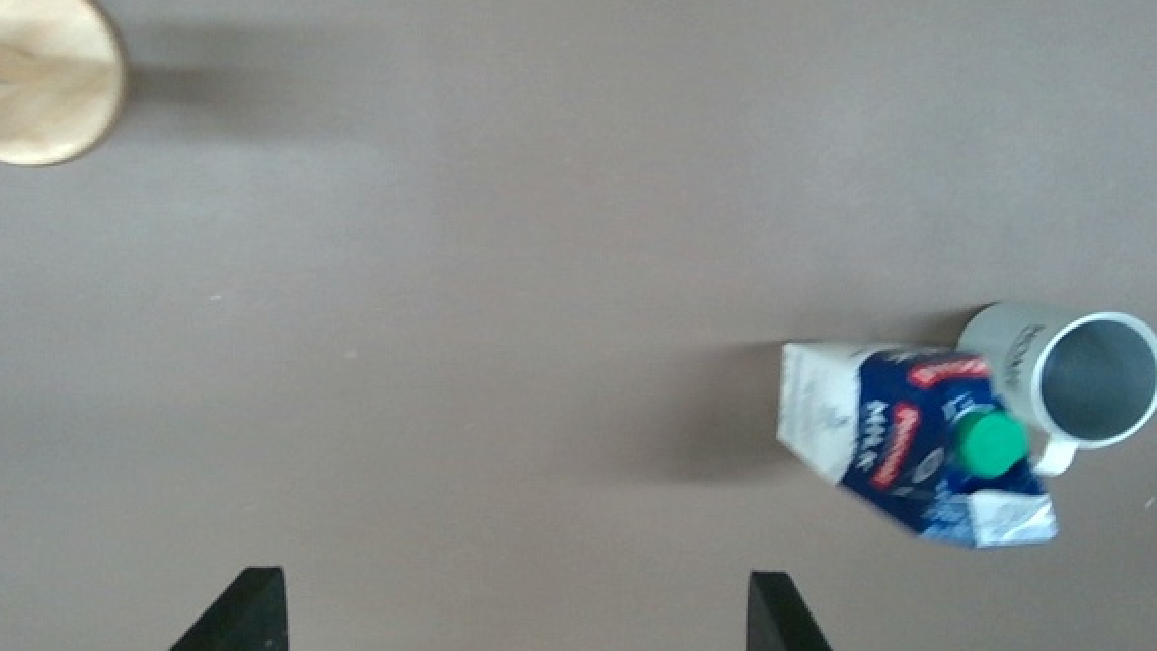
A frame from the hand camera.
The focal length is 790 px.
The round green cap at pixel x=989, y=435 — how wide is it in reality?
Measured across, the round green cap at pixel x=989, y=435 comes to 36 mm.
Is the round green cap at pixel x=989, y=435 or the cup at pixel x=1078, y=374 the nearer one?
Looking at the round green cap at pixel x=989, y=435 and the cup at pixel x=1078, y=374, what sits nearer the lens is the round green cap.
